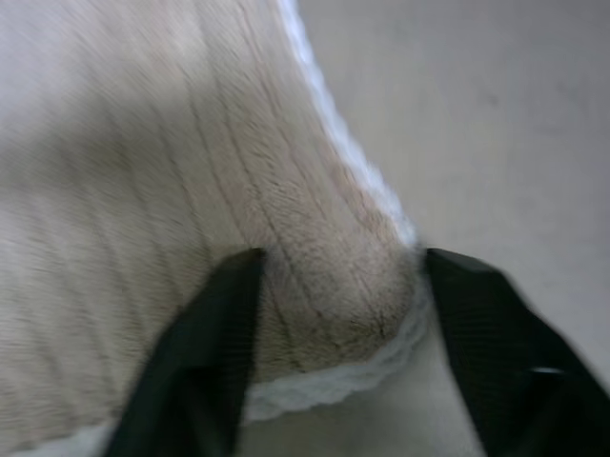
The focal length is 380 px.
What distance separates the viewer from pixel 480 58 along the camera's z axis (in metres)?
0.115

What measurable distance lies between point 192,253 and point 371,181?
52 millimetres

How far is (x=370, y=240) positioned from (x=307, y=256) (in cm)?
1.8

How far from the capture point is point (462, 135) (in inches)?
4.32

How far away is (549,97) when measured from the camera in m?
0.111

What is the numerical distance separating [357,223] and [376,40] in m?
0.061

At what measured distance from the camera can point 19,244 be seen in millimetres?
98

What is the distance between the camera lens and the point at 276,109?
0.106 m

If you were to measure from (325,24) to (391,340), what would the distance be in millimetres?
99

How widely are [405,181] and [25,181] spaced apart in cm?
10.4

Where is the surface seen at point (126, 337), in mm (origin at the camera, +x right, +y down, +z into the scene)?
(-45, 27, 93)

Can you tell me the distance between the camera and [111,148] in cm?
10.3

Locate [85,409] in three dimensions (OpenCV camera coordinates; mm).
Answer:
(-53, 43, 89)

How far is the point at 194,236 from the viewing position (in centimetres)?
10.0

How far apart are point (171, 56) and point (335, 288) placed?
0.269ft

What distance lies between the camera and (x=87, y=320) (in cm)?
9.5

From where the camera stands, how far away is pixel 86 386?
9.1cm

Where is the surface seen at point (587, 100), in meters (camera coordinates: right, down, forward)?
(0.084, -0.039, 0.110)
